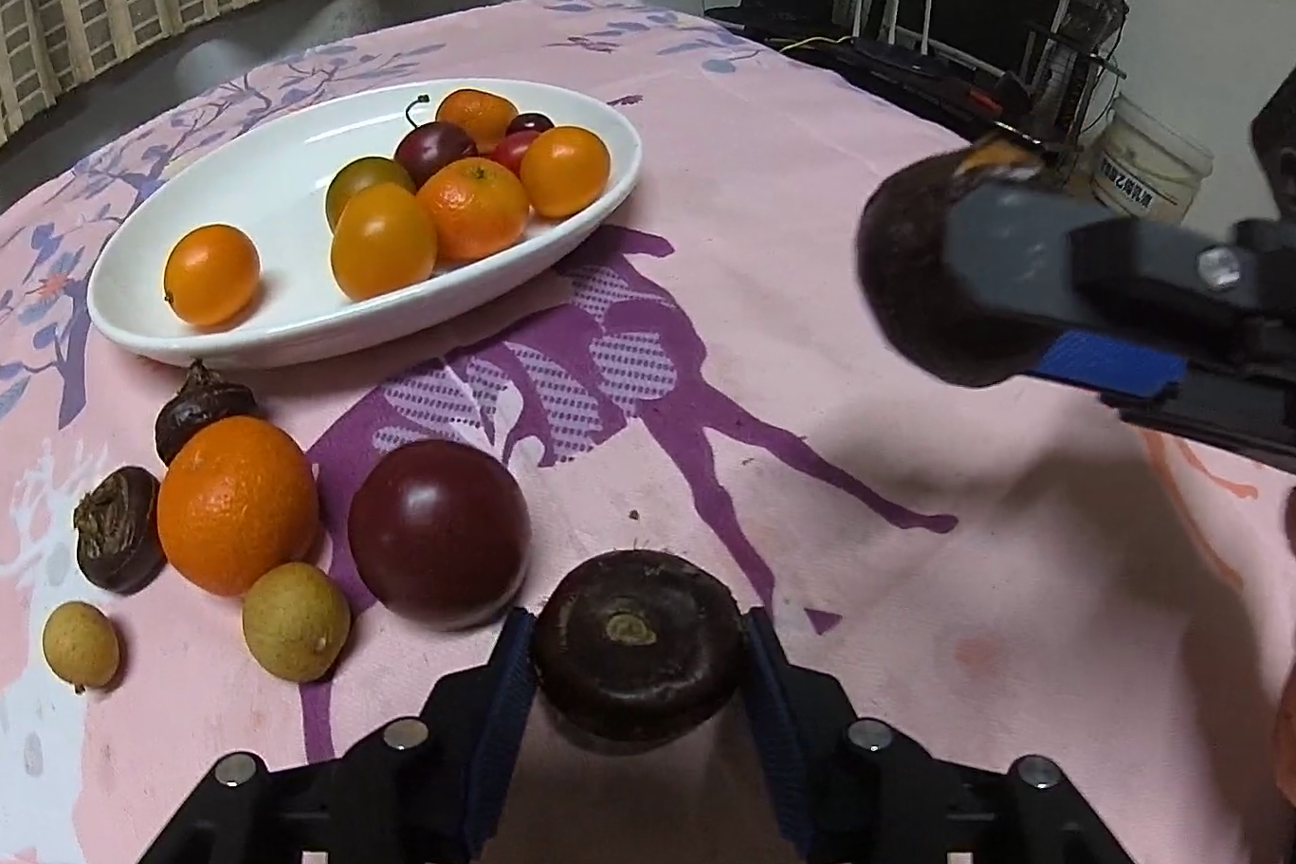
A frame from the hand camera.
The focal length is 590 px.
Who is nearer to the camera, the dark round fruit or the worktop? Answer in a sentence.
The nearer one is the dark round fruit.
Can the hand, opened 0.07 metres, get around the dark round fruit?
Yes
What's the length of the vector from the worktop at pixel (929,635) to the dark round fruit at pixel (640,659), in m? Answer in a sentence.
That's roughly 0.076 metres.
